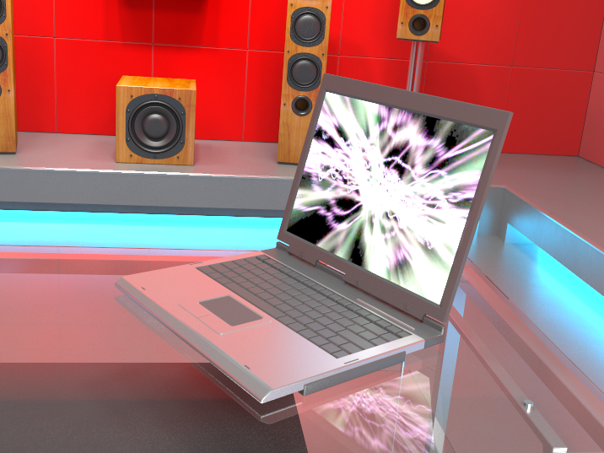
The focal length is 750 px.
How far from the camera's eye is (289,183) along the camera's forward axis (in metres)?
3.43

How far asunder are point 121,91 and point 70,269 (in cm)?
246

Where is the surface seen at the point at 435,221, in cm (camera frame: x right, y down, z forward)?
(17, -1, 93)

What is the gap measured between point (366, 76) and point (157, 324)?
134 inches

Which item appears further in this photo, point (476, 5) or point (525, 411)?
point (476, 5)

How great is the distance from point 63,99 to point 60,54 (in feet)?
0.78

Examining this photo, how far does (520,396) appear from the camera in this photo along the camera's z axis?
0.82 m

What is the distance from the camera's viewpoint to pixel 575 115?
14.4 feet

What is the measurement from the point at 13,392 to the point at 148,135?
280 centimetres

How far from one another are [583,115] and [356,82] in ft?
12.2

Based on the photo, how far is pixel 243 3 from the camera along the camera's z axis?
3907 mm

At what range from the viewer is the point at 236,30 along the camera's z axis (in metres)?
3.95

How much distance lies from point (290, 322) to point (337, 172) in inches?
10.4

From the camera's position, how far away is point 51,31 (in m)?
3.82

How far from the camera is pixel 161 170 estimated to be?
3386 millimetres

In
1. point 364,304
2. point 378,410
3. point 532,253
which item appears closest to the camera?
point 378,410

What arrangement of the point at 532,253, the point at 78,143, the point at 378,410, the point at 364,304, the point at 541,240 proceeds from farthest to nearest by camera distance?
the point at 78,143
the point at 532,253
the point at 541,240
the point at 364,304
the point at 378,410

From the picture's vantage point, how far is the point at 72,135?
3.96 meters

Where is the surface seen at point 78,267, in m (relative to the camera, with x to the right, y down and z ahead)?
(-0.32, 0.06, 1.06)

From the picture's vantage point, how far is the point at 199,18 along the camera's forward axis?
390cm

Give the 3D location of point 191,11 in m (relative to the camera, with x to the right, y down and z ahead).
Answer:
(-0.58, -1.12, 3.88)

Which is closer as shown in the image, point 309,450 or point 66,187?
point 309,450

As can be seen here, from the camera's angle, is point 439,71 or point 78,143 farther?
point 439,71
